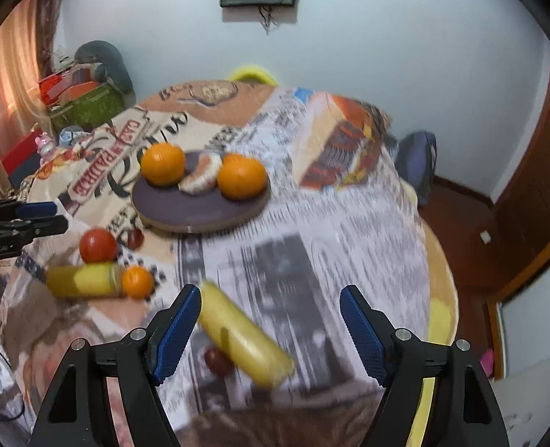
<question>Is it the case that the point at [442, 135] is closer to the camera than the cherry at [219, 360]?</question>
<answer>no</answer>
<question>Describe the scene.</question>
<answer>A bed with a patterned cover stands in a bedroom, with several fruit-like items scattered on it. A dark plate holds two round orange items and a paler one, while long yellow-green pieces and smaller round items lie around it. Black gripper fingers reach in from the bottom, and part of another dark device shows at the left edge.</answer>
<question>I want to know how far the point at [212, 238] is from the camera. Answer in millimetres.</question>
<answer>250 mm</answer>
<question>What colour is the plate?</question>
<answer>The plate is a dark greyish purple.</answer>
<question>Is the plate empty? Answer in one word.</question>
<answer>No</answer>
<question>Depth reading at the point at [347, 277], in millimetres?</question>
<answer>232 mm</answer>
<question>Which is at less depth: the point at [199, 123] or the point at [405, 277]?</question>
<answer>the point at [405, 277]</answer>
